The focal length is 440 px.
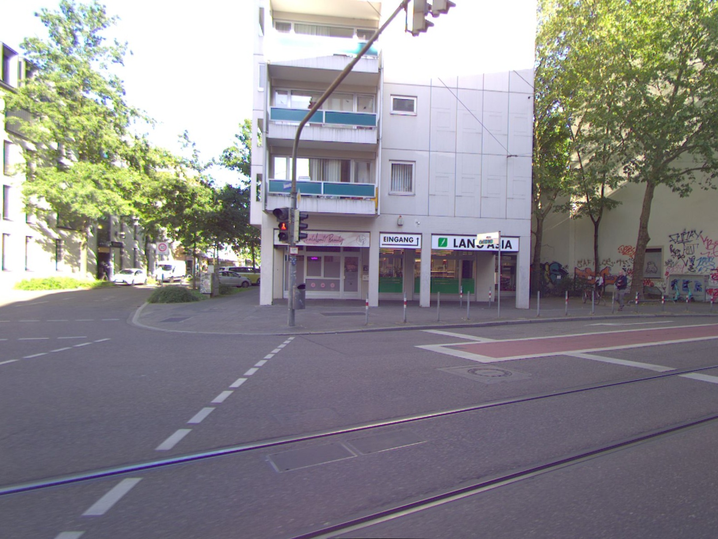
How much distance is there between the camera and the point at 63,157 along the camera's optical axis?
3456cm

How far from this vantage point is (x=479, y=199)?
19.7 m

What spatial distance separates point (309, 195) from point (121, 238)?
129ft

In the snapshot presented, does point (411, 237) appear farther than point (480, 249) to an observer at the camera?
No

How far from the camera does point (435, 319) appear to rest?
14.2m

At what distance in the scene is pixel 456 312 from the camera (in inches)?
644

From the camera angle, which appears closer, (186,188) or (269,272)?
(269,272)

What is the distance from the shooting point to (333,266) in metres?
23.6

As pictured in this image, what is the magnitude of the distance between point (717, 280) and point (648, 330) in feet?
61.8

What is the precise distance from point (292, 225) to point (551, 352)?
24.4 feet

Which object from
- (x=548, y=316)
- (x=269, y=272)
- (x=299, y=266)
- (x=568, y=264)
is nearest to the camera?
(x=548, y=316)

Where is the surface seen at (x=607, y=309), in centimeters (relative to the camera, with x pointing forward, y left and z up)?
(1870, -1084, -167)

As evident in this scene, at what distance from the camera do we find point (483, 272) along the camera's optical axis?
24.1 meters

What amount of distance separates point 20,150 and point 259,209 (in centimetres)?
2648

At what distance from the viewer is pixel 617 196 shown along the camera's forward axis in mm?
30996

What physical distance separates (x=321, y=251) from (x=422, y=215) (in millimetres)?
6390

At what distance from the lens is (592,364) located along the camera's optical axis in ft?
23.6

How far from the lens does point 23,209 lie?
32.2m

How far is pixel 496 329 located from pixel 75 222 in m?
36.4

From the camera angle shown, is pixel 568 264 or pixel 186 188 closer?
pixel 186 188

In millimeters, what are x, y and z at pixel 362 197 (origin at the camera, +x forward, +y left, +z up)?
(17959, -162, 2812)

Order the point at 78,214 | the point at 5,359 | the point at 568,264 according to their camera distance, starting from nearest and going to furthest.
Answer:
the point at 5,359
the point at 78,214
the point at 568,264

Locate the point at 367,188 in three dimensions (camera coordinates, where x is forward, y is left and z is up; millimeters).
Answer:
(17995, -381, 3145)
